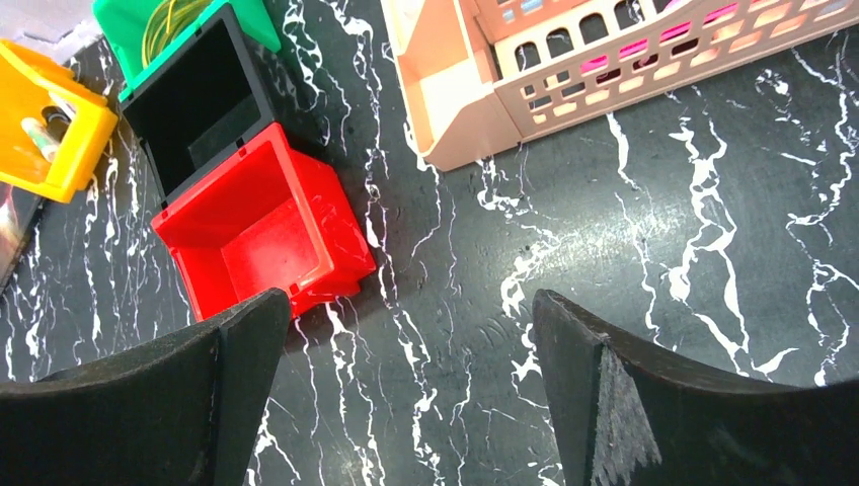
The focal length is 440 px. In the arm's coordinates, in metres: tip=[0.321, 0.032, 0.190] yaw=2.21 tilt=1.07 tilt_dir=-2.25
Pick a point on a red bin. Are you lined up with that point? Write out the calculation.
Red bin: pixel (257, 230)
Where the gripper would land if lowered vertically: (521, 304)
Gap right in the picture ~ -0.240 m
Gap up in the picture ~ 0.073 m
Picture right, in the arm's axes = (cos(yaw), sin(yaw)) = (cos(2.21), sin(2.21)) = (-0.597, 0.803)
Picture up, in the arm's axes = (-sin(yaw), cos(yaw)) = (-0.803, -0.597)
Move = gap right * picture right + gap up * picture up = -0.240 * (-0.597, 0.803) + 0.073 * (-0.803, -0.597) = (0.085, -0.236) m
Target = tip + move = (0.321, 0.032) + (0.085, -0.236) = (0.406, -0.204) m
Length of the move = sqrt(0.085**2 + (-0.236)**2) = 0.251 m
Lined up (within 0.02 m)? 0.251 >= 0.02, so no
